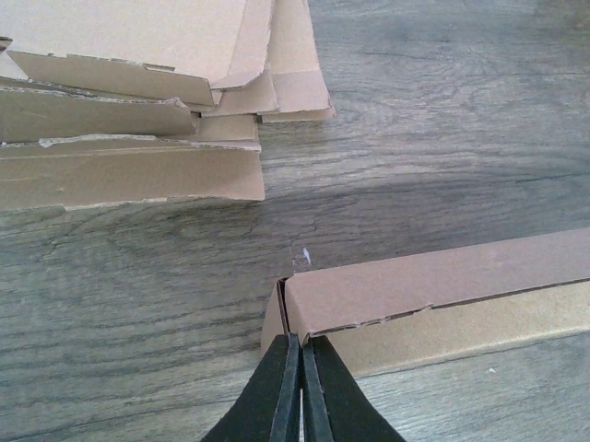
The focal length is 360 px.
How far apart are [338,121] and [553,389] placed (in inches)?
9.60

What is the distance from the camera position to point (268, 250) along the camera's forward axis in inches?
9.69

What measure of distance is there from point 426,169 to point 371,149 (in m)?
0.05

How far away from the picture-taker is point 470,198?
28.4 cm

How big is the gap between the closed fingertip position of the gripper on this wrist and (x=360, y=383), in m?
0.15

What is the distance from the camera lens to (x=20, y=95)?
0.18m

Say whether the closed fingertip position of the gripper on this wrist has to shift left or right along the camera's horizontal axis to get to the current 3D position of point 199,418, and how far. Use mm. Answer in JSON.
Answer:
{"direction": "left", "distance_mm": 57}

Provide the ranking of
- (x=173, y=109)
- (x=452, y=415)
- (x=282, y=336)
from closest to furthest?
1. (x=282, y=336)
2. (x=173, y=109)
3. (x=452, y=415)

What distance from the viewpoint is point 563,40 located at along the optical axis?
373 mm

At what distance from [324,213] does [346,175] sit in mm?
37

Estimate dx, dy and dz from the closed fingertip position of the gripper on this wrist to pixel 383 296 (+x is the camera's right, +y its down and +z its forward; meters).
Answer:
(0.023, -0.015, 0.004)

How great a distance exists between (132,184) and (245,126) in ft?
0.31

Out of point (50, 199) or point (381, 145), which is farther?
point (381, 145)

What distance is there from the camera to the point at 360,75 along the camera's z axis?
31.6 centimetres

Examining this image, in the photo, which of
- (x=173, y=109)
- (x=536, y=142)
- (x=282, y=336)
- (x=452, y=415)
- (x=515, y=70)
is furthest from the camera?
(x=515, y=70)

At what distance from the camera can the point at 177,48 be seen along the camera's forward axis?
28.0cm

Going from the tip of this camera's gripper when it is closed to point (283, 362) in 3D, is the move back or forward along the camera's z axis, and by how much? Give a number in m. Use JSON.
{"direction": "back", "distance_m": 0.019}

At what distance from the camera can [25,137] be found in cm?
19.5

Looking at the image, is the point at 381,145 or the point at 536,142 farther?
the point at 536,142

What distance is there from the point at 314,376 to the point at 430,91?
31.1 centimetres

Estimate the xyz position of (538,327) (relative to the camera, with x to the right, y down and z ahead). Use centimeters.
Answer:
(7.4, 3.2, 11.0)

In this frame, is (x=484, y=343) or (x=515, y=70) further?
(x=515, y=70)

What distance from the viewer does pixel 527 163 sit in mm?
305

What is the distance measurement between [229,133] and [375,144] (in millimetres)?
116

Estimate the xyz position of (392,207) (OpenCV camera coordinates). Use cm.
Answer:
(7.0, -1.2, 27.1)

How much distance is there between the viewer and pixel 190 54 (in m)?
0.28

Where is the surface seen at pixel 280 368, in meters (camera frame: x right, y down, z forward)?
(-0.004, 0.029, 0.073)
